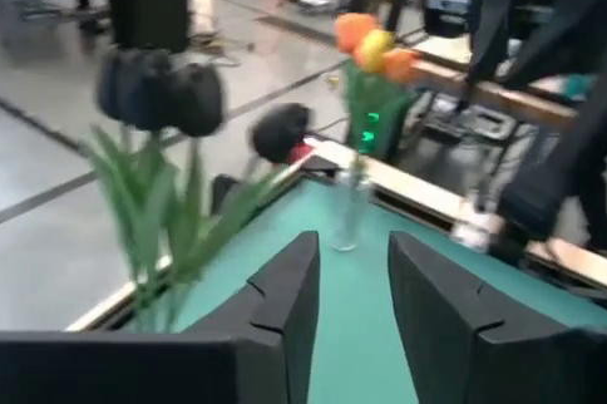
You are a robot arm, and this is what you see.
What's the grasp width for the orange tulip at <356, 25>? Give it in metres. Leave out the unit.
0.044
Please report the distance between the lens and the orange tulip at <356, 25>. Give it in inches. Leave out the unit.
18.4
